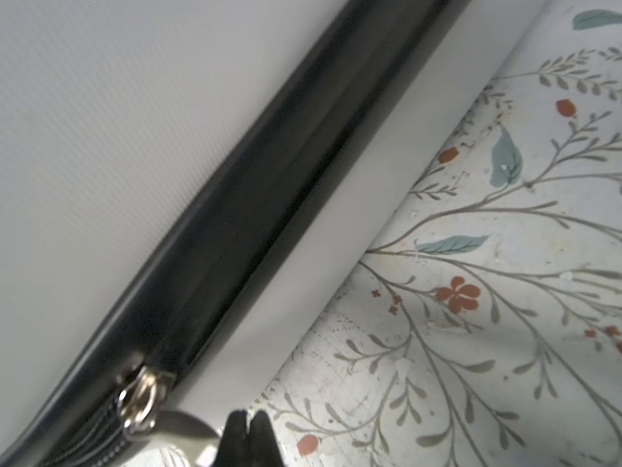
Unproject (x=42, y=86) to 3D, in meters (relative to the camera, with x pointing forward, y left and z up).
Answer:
(0.040, 0.037, 0.019)

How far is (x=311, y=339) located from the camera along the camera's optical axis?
0.175 meters

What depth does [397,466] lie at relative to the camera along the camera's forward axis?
0.478 ft

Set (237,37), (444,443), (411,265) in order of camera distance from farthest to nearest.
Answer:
(411,265)
(444,443)
(237,37)

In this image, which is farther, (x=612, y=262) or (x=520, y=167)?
(x=520, y=167)

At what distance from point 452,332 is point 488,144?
0.089 meters

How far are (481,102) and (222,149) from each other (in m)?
0.173

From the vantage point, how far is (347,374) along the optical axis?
164 mm

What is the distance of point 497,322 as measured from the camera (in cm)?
15.6

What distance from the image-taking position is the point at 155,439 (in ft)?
0.230

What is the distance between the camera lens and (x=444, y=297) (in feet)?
0.541

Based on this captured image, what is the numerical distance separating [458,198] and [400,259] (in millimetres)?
39

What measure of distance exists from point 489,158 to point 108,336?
0.182m

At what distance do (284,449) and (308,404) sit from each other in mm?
23

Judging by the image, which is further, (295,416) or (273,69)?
(295,416)

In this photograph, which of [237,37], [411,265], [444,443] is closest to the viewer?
[237,37]

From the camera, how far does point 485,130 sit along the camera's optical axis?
0.618 feet

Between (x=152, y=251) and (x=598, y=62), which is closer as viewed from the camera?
(x=152, y=251)

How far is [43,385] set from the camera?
5.8 cm

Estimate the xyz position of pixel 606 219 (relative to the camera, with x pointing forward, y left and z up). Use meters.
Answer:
(0.159, -0.116, 0.005)

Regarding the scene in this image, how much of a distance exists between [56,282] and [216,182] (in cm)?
3.4

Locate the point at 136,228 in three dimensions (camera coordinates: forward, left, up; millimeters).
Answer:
(59, 33, 1)

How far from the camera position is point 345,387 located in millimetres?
162
